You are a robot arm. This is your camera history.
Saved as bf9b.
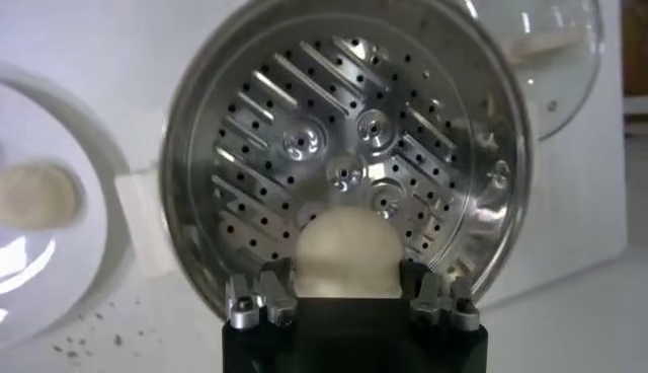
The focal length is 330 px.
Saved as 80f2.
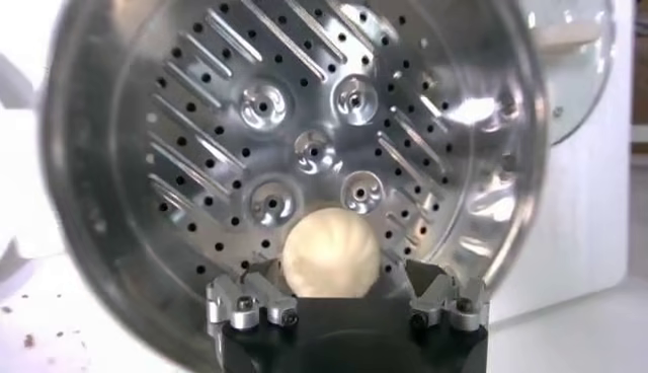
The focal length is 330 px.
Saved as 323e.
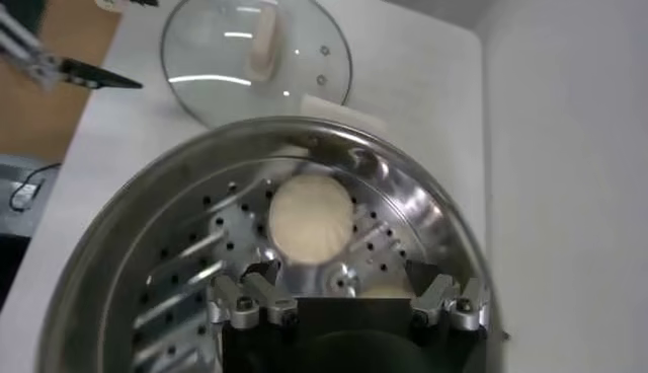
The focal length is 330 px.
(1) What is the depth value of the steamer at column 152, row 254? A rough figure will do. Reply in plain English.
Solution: From where the picture was taken, the steamer at column 152, row 254 is about 264 mm away.
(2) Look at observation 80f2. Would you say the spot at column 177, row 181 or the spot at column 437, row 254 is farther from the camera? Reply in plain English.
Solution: Seen from the camera, of the spot at column 177, row 181 and the spot at column 437, row 254 the further one is the spot at column 437, row 254.
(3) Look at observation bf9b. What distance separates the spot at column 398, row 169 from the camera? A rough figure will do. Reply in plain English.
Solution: The distance between the lens and the spot at column 398, row 169 is 325 mm.
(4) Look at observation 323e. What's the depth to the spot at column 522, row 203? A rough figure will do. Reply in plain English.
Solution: Seen from the camera, the spot at column 522, row 203 lies at a depth of 472 mm.
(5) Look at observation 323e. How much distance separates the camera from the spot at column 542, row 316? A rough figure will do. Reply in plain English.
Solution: Seen from the camera, the spot at column 542, row 316 lies at a depth of 403 mm.
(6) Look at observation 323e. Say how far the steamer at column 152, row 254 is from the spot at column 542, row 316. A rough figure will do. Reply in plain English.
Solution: The steamer at column 152, row 254 and the spot at column 542, row 316 sit about 440 mm from each other.
